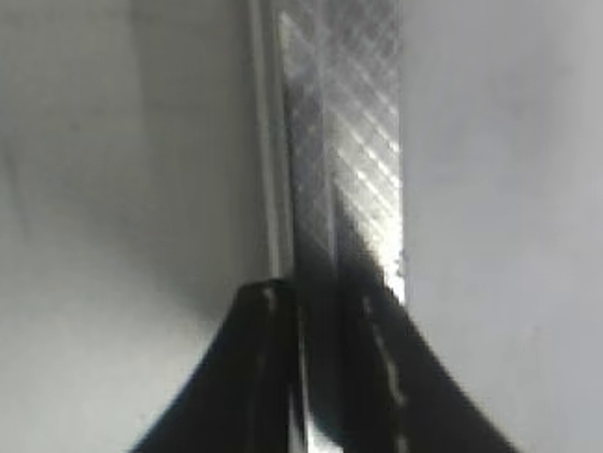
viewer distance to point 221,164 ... 11.3 centimeters
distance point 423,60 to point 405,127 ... 0.9 centimeters
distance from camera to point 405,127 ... 11.3 centimeters
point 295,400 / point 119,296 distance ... 2.6 centimeters
